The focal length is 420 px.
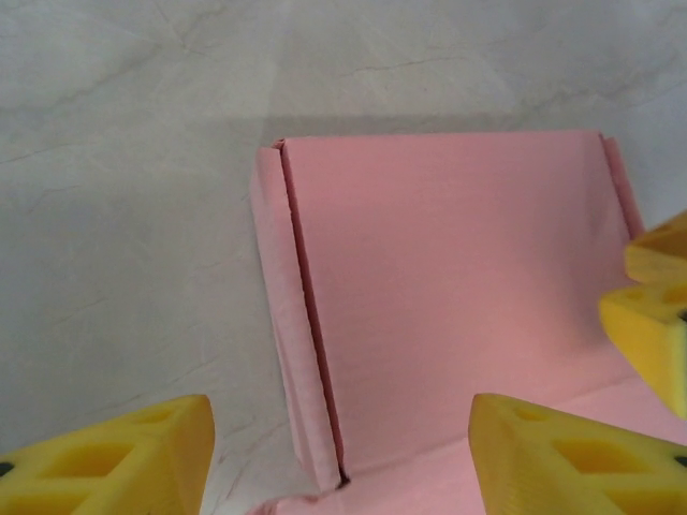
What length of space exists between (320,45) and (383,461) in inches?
6.78

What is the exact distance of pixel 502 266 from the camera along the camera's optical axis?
0.15 meters

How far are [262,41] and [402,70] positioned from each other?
0.07m

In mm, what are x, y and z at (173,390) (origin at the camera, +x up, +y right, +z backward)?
(-45, -56, -144)

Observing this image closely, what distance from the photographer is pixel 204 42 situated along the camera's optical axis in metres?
0.17

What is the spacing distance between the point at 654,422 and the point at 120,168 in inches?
8.76

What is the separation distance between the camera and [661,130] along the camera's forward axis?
0.26m

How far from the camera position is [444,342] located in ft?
0.44

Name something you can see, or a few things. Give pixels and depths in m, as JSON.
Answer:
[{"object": "paper box", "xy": [451, 311], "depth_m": 0.137}]

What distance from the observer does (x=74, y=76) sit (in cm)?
15.4

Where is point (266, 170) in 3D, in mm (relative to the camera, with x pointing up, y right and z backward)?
(27, -21, -128)

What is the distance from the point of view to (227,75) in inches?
6.82

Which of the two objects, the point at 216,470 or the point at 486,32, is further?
the point at 486,32

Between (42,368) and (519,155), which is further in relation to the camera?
(519,155)

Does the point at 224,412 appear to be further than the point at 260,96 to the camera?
No

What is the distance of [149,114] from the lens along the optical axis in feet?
0.52

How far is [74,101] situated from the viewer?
0.15 meters

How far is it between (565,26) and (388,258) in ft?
0.72
